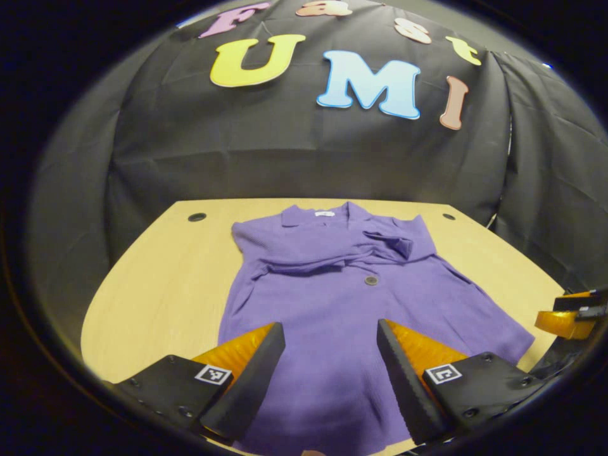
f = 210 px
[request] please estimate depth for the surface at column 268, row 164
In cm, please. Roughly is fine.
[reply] about 66 centimetres
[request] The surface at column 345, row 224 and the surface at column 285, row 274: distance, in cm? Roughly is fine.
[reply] about 24 centimetres
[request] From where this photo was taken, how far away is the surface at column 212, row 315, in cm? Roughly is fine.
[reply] about 26 centimetres
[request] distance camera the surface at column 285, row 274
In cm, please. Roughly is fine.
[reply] about 35 centimetres
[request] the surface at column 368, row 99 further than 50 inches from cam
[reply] no
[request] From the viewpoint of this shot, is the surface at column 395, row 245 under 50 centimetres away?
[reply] yes
